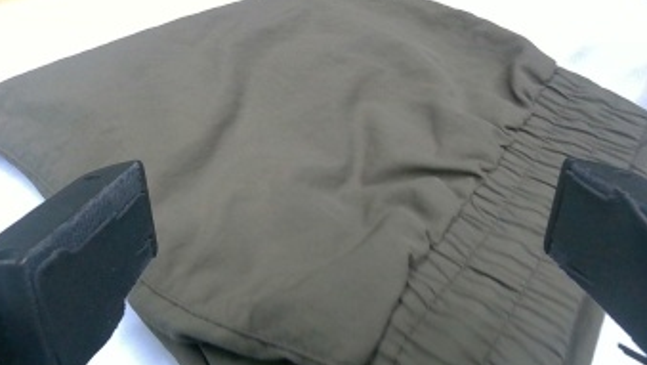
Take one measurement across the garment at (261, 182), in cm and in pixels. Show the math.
True span ≈ 26.4 cm
Edge pixels: (3, 83), (587, 308)
Apparent span = √((587 − 3)² + (308 − 83)²) = 626 px
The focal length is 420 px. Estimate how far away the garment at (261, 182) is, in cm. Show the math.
Depth = focal length × true span / apparent span = 420 × 26.4 / 626 = 17.7 cm
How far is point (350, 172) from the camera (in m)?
0.188
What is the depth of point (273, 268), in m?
0.144
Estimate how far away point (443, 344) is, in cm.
11.9
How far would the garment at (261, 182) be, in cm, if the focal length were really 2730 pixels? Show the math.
Depth = focal length × true span / apparent span = 2730 × 26.4 / 626 = 115.1 cm
